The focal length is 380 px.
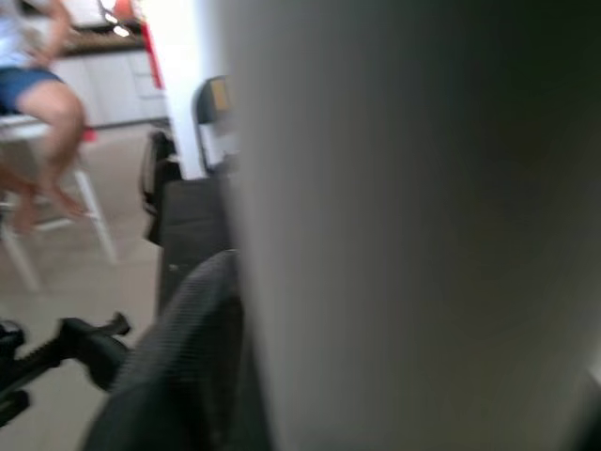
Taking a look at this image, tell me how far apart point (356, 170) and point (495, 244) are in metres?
0.021

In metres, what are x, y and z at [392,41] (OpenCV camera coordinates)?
(0.010, -0.019, 0.041)

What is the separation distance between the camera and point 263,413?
0.067 meters

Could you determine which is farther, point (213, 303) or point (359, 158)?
point (213, 303)

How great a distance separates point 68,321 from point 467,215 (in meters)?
0.226

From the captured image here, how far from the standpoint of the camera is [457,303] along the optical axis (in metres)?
0.053

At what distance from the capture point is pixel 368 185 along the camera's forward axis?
47 mm

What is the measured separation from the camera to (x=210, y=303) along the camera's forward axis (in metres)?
0.066

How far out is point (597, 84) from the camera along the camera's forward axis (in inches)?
1.62

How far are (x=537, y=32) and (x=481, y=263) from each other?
0.090ft

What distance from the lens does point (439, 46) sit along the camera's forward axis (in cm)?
4.0

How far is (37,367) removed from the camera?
204 millimetres

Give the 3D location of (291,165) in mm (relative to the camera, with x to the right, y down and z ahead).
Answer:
(-1, -7, 48)

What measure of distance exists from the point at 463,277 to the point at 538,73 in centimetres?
2.6

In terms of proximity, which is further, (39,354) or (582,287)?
(39,354)

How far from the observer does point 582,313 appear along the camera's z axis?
0.181 ft

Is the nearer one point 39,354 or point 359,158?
point 359,158
